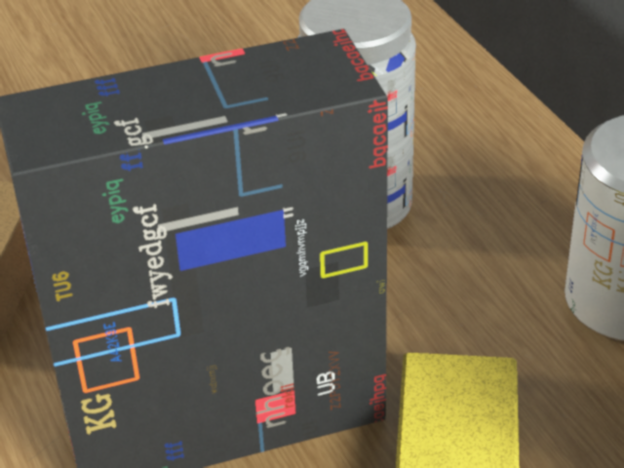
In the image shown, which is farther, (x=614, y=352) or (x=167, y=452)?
(x=614, y=352)

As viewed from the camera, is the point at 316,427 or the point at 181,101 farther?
the point at 316,427

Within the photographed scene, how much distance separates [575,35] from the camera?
1353 mm

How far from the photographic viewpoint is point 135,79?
0.597 meters

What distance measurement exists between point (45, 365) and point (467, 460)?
0.815 ft

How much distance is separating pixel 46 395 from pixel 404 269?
222mm

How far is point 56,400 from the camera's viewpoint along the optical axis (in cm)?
73.6

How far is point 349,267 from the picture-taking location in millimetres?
638

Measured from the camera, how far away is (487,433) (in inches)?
26.37

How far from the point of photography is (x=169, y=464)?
27.02 inches

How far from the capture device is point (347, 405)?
0.700 metres

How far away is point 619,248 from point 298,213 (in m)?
0.198

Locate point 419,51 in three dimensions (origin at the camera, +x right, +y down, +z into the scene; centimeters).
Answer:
(7.9, -13.3, 98.6)

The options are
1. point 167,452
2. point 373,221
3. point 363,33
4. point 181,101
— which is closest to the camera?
point 181,101

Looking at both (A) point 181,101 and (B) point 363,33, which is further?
(B) point 363,33

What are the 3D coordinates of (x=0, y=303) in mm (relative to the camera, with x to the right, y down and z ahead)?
(-176, 39, 765)

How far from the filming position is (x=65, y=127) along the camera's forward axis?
1.874ft

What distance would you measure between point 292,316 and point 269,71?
12.2 centimetres

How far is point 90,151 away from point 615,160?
0.947 feet

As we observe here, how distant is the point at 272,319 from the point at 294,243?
1.82 inches

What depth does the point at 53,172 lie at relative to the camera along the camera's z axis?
55.3 centimetres

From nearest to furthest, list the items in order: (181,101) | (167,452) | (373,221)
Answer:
(181,101)
(373,221)
(167,452)

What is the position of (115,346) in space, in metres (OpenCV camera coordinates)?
(-0.091, 0.052, 0.624)
